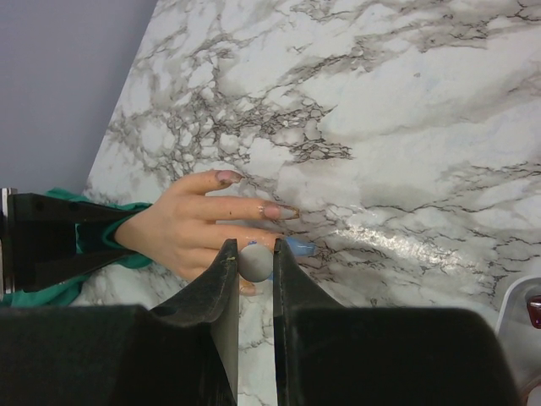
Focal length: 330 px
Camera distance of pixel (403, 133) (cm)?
25.6 cm.
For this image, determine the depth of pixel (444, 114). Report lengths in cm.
24.0 cm.
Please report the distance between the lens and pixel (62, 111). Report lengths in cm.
62.4 cm.
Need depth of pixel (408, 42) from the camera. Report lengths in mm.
274 mm.
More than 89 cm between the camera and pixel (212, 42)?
No.
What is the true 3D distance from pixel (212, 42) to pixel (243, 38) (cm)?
7.1 cm.
